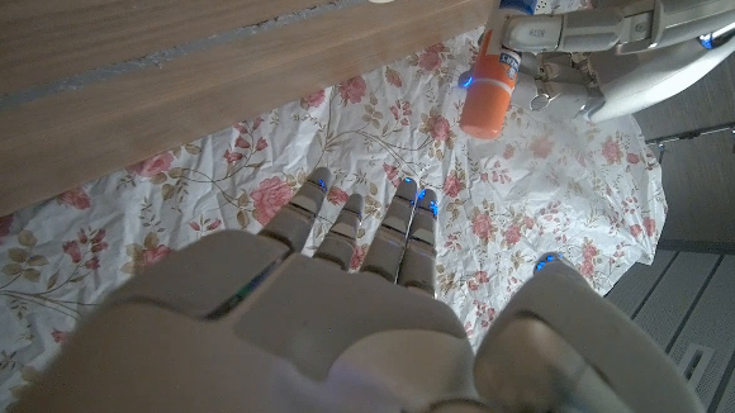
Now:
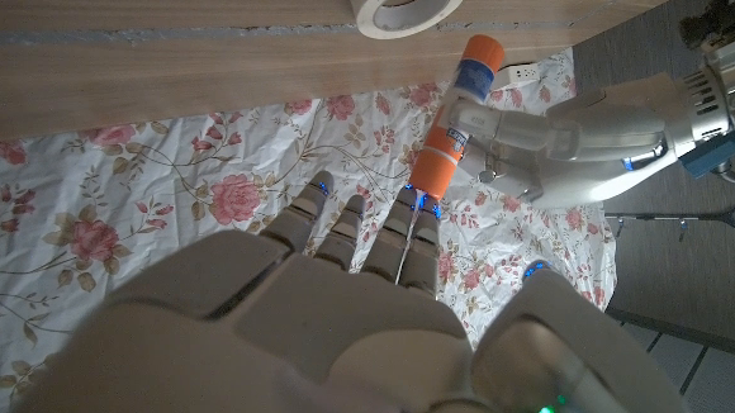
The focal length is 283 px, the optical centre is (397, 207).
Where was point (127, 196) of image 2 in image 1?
[180, 218]
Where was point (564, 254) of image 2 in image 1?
[605, 190]
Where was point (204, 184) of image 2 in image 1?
[243, 193]
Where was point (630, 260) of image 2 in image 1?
[678, 184]
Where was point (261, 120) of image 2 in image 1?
[281, 121]
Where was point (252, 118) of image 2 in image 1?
[273, 120]
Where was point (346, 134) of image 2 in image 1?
[364, 116]
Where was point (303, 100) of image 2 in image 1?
[316, 92]
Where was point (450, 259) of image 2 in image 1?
[487, 218]
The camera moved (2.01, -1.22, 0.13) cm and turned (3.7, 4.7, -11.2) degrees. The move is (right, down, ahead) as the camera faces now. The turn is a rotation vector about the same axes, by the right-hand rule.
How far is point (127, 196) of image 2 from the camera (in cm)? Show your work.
Match in image 1: (180, 218)
Lens distortion: small
Without the rotation = (180, 218) rotated by (-3.7, -4.7, 11.2) degrees = (141, 190)
Disparity in x = 141 - 127 = 14 px
Pixels from centre = 141 - 397 = -256 px
Depth = (focal length · move right - pixels from centre · move ahead) / disparity = (283 · 2.01 - (-256) · 0.13) / 14 = (568.83 - (-33.28)) / 14 = 602.11 / 14 = 43.0 cm
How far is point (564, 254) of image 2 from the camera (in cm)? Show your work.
Match in image 1: (605, 190)
Lens distortion: small
Without the rotation = (605, 190) rotated by (-3.7, -4.7, 11.2) degrees = (569, 245)
Disparity in y = 245 - 254 = -9 px, too small to triangulate
Depth by eye ≈ 91.7 cm
